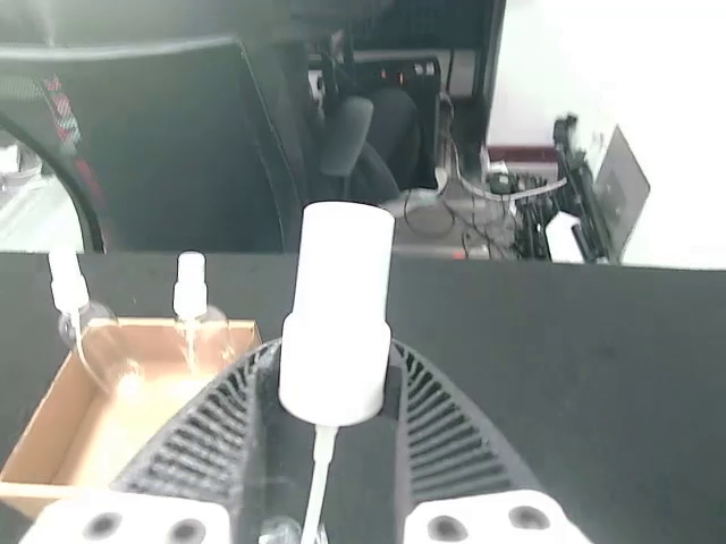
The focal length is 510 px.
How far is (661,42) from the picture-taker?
988mm

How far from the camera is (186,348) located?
1.485 ft

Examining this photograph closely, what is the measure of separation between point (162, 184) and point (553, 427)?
0.617m

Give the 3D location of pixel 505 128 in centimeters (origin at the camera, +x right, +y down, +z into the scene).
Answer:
(49.8, -45.5, 170.6)

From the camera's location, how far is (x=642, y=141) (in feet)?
3.614

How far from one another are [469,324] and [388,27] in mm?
1466

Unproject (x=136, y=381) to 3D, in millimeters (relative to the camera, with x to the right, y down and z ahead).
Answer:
(-192, 101, 454)

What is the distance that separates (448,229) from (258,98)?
39.86 inches

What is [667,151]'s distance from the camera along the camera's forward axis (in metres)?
0.995

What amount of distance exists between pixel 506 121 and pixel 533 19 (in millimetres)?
318

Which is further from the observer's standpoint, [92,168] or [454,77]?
[454,77]

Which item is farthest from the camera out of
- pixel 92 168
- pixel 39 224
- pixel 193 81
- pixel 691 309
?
pixel 39 224

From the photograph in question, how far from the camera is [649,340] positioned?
0.437 meters

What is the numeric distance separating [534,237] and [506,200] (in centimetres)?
23.8

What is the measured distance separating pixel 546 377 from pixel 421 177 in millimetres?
1188

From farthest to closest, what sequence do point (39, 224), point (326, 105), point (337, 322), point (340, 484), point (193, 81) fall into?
point (39, 224)
point (326, 105)
point (193, 81)
point (340, 484)
point (337, 322)

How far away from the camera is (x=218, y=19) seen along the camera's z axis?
2.039 ft

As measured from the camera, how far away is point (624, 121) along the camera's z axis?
3.875 feet

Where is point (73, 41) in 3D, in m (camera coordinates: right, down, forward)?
(-0.338, -0.270, 0.620)

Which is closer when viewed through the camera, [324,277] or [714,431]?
[324,277]

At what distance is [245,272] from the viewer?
0.541 metres

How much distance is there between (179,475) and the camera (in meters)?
0.085

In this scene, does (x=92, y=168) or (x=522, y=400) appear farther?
(x=92, y=168)
